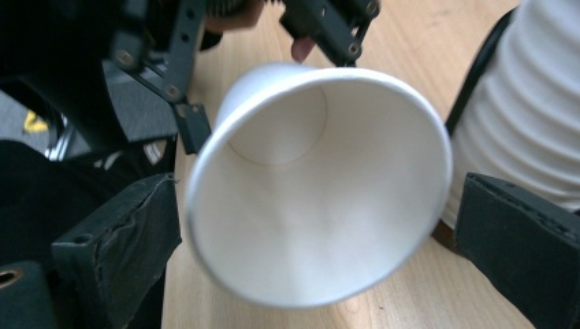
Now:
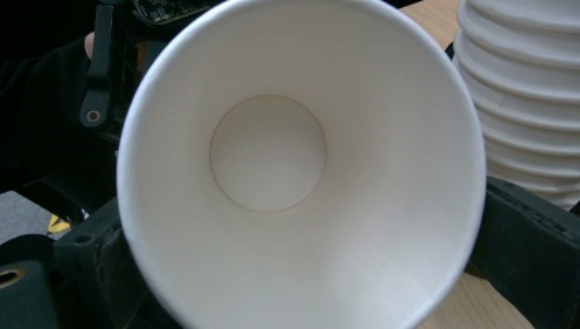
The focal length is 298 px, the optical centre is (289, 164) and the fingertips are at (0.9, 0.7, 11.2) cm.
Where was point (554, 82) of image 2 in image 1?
out of view
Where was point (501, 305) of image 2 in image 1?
[469, 280]
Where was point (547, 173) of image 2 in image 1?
[558, 176]
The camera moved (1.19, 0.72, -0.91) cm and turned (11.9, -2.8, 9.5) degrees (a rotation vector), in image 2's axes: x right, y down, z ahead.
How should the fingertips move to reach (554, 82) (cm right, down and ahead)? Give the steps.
Match in image 1: out of view, so can't triangulate
Depth ≈ 10.2 cm
Right of the camera = (x − centre x) × depth / focal length = (554 − 289) × 10.2 / 298 = 9.1 cm
Down from the camera = (y − centre y) × depth / focal length = (82 − 164) × 10.2 / 298 = -2.8 cm
Offset = (right, down, depth) − fingertips = (9.1, -2.8, 10.2) − (0.9, 0.7, 11.2) = (8.2, -3.5, -1.0) cm
Is that point where the fingertips would close? no
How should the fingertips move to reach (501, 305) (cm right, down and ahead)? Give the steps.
Match in image 1: (469, 280)
Lens distortion: small
With the camera's turn undone = (469, 280) rotated by (-11.9, 2.8, -9.5) degrees = (534, 325)
Parallax in x = 534 − 501 = 33 px
Pixels from centre = 534 − 289 = 245 px
Depth = (focal length × move right − pixels from centre × move ahead) / parallax = (298 × 1.19 − 245 × (-0.91)) / 33 = (354.62 − (-222.95)) / 33 = 577.57 / 33 = 17.5 cm
Right of the camera ≈ 12.6 cm
Down from the camera ≈ 8.4 cm
Offset = (right, down, depth) − fingertips = (12.6, 8.4, 17.5) − (0.9, 0.7, 11.2) = (11.7, 7.7, 6.3) cm
Is that point where the fingertips would close? no
